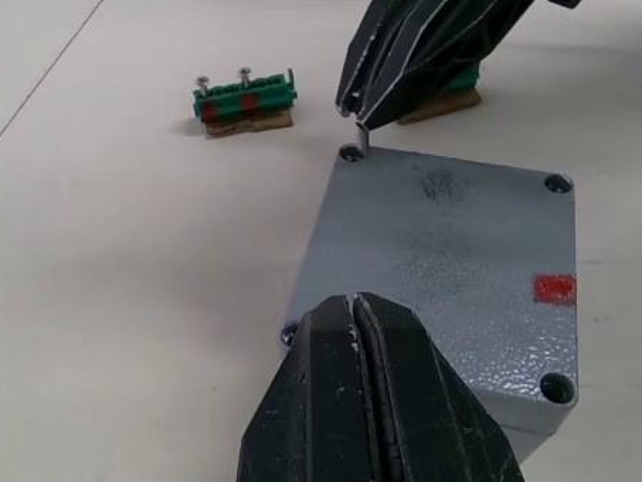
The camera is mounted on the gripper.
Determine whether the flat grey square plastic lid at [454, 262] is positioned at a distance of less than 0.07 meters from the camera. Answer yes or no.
No.

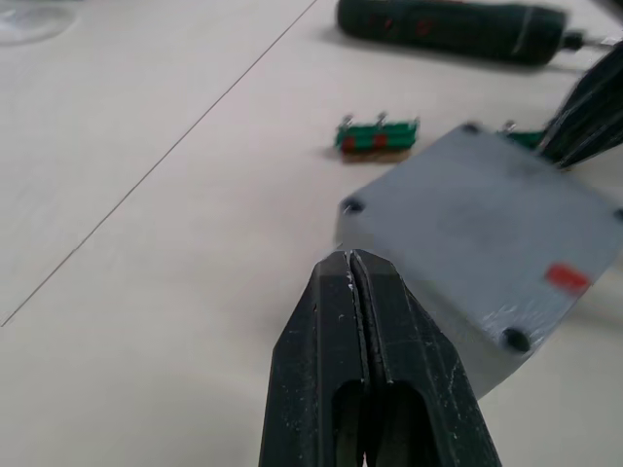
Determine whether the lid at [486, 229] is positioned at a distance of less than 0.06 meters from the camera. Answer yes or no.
No.

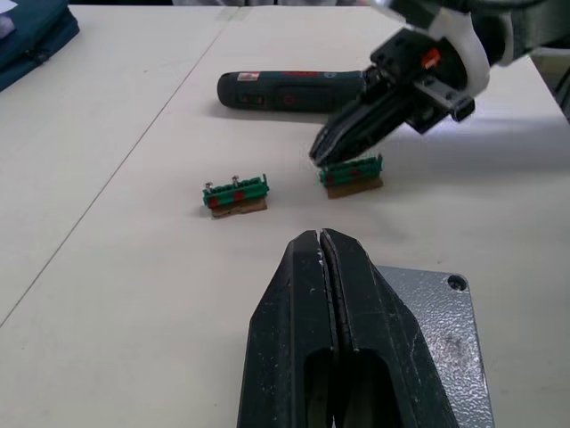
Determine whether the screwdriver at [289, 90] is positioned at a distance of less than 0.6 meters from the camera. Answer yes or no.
Yes.

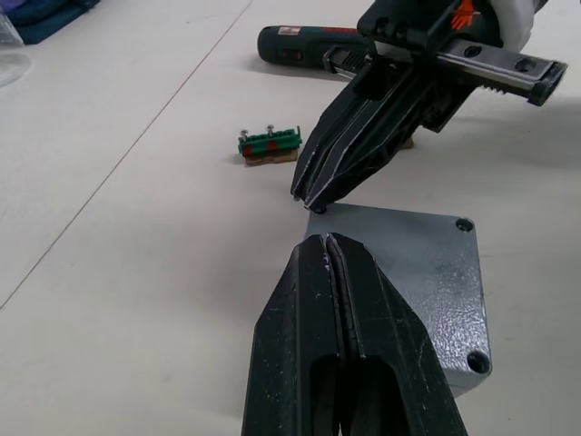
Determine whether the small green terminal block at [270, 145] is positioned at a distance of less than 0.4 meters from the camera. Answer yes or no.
Yes.

